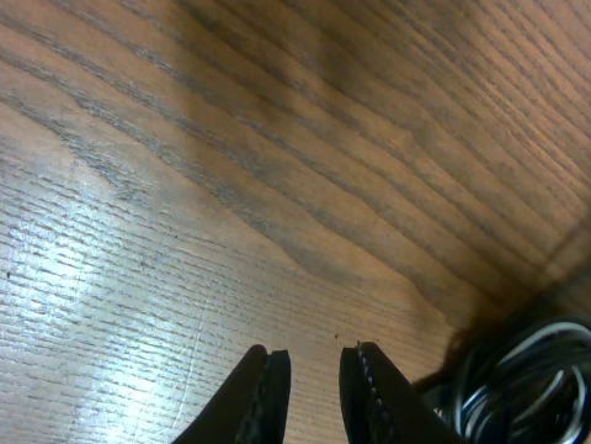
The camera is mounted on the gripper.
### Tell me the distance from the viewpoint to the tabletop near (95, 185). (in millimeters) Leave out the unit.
138

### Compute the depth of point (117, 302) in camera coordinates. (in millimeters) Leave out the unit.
154

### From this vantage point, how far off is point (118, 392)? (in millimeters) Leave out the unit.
166

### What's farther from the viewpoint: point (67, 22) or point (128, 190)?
point (128, 190)

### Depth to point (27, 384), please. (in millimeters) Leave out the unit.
155

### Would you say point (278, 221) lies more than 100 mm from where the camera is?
Yes

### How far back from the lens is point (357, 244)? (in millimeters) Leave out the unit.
171

